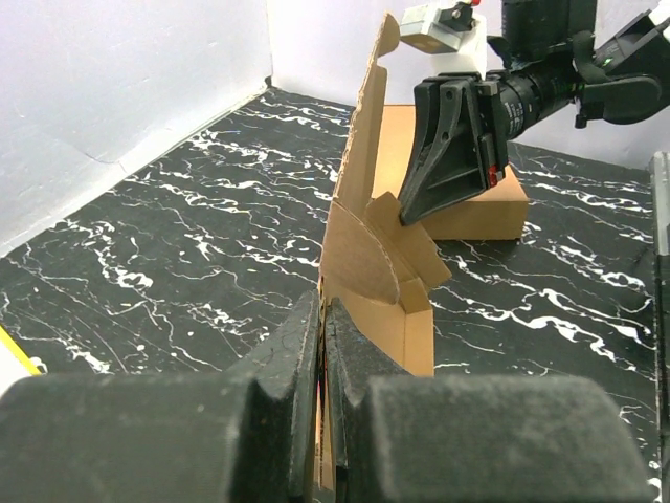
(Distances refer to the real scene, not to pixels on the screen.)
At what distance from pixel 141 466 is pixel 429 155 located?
356 millimetres

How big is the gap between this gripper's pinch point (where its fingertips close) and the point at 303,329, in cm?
4.1

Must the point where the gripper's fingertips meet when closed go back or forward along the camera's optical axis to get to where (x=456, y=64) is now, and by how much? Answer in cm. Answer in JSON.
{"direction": "forward", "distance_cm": 19.5}

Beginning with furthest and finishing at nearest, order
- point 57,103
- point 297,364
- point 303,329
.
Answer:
point 57,103 → point 303,329 → point 297,364

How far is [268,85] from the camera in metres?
0.893

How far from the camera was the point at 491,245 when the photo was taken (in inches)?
19.89

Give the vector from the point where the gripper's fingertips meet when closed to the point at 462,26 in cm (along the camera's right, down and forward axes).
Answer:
(10.6, -19.5, 16.5)

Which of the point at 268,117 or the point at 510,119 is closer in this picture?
the point at 510,119

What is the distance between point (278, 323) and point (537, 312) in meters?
0.271

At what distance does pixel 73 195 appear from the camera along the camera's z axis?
0.579 m

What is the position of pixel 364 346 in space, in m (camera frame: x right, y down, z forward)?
(0.009, 0.022, 0.097)

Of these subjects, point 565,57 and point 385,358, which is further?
point 565,57

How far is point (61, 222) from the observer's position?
55.0cm

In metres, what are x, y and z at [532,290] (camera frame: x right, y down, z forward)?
(0.227, 0.040, 0.452)

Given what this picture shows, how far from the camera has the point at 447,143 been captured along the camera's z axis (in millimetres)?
342

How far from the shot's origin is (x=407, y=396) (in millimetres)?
33

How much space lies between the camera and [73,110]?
55.8 centimetres

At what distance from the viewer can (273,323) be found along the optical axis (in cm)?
42.4

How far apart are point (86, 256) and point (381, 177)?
377 millimetres

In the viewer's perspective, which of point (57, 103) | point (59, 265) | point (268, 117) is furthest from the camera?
point (268, 117)

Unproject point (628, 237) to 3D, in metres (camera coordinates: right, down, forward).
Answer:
(0.382, -0.022, 0.514)

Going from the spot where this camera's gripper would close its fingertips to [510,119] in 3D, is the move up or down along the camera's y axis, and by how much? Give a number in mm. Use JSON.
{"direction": "up", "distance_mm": 135}

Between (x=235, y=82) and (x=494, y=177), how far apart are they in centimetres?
63.6

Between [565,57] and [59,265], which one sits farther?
[59,265]

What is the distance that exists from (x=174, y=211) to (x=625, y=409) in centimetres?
55.1

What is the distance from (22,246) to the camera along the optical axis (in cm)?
51.6

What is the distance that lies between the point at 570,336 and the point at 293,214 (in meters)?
0.353
